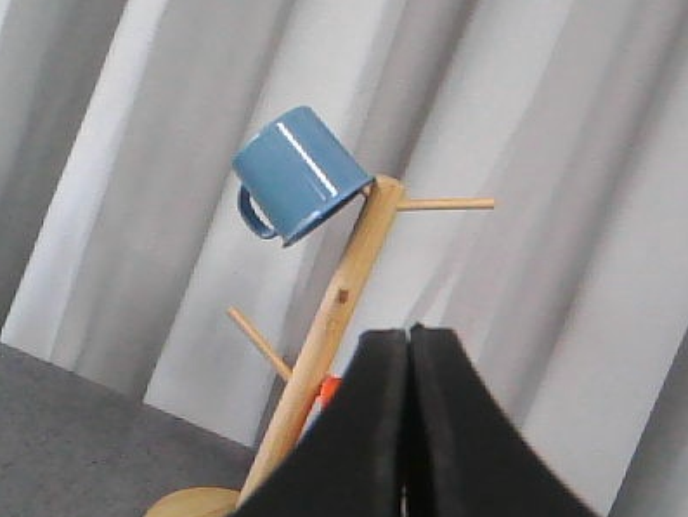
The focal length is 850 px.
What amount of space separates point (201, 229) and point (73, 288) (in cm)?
11.6

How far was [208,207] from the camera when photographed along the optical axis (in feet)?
2.503

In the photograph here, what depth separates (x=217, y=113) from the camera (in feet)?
2.425

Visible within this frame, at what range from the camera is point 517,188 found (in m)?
0.689

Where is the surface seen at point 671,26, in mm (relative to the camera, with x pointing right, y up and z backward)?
(268, 189, -673)

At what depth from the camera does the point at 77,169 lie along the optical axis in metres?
0.720

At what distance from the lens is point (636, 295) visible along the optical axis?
688mm

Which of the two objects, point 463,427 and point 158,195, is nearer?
point 463,427

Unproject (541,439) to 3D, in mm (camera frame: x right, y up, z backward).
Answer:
(170, -155, -739)

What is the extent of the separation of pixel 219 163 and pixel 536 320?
0.308 metres

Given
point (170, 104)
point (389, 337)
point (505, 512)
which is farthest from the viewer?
point (170, 104)

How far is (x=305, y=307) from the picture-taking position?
2.407ft

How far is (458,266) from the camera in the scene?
0.705 meters

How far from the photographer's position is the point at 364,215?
554mm

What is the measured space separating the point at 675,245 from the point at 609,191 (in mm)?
71

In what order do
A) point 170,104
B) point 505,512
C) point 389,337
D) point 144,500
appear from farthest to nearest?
point 170,104, point 144,500, point 389,337, point 505,512

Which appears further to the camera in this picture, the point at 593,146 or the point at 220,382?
the point at 220,382

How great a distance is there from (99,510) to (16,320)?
0.230m

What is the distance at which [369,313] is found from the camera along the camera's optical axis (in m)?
0.725

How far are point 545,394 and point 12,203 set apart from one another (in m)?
0.495

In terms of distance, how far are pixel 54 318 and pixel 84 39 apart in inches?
9.47

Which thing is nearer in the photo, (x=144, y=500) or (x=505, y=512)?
(x=505, y=512)

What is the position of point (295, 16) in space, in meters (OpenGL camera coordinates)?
(-0.040, 0.199, -0.695)
